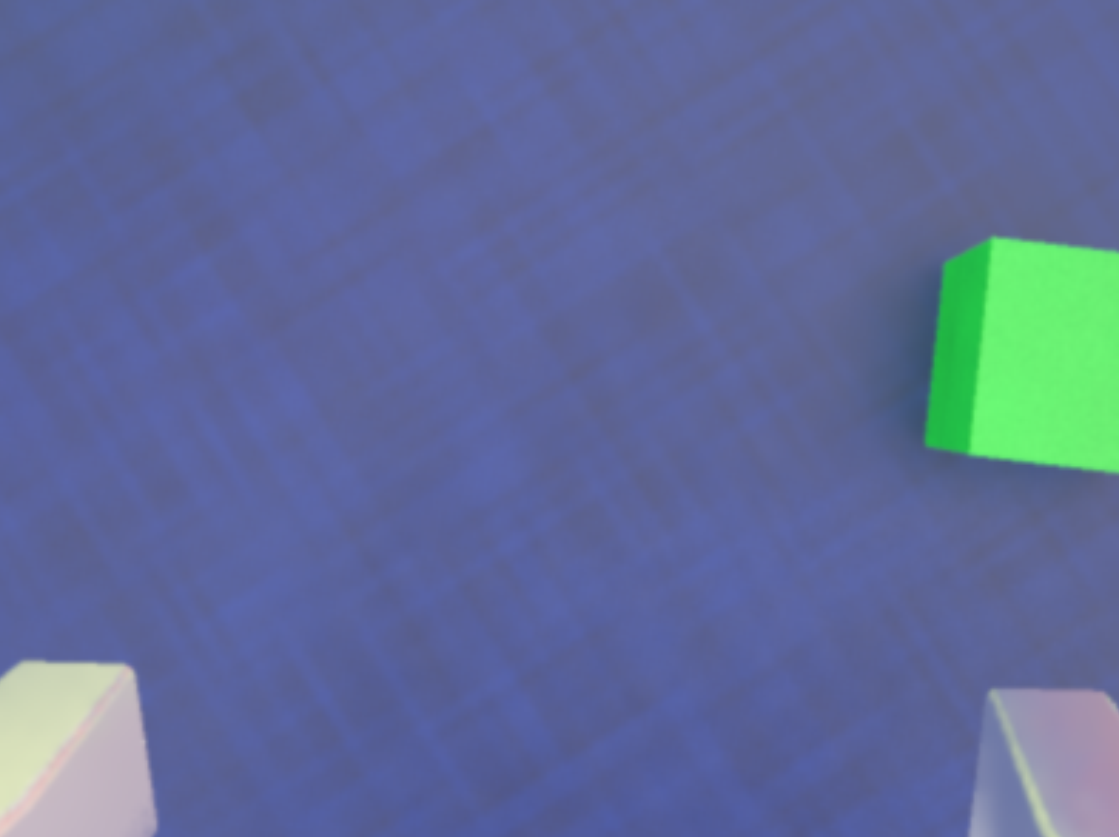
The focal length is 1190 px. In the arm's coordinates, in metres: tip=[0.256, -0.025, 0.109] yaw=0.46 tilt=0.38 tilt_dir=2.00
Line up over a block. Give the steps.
Block: at (1069, 357)
Where the gripper would land: (634, 537)
Error right in the picture ≈ 0.079 m
Error up in the picture ≈ 0.039 m
Picture right, in the arm's axes = (cos(yaw), sin(yaw)) = (cos(0.46), sin(0.46)) = (0.896, 0.444)
Picture up, in the arm's axes = (-sin(yaw), cos(yaw)) = (-0.444, 0.896)
Move = error right × picture right + error up × picture up = 0.079 × (0.896, 0.444) + 0.039 × (-0.444, 0.896) = (0.053, 0.070) m
New position = tip + move = (0.256, -0.025) + (0.053, 0.070) = (0.309, 0.045) m
Distance to move = √(0.053² + 0.070²) = 0.088 m
Lined up to begin with (within 0.02 m)? 0.088 ≥ 0.02, so no
